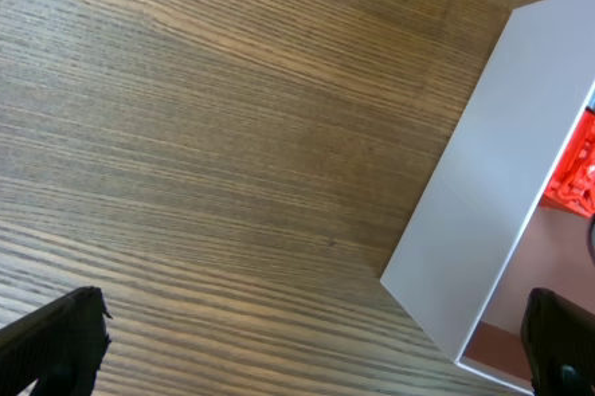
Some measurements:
Is the red toy at column 594, row 152 left or right of the robot hand?
a) right b) left
=> a
How deep is the red toy at column 594, row 152 relative to the fingertips, in the gripper's pointing direction?
a) 6.9 centimeters b) 35.8 centimeters c) 11.9 centimeters d) 20.6 centimeters
=> c
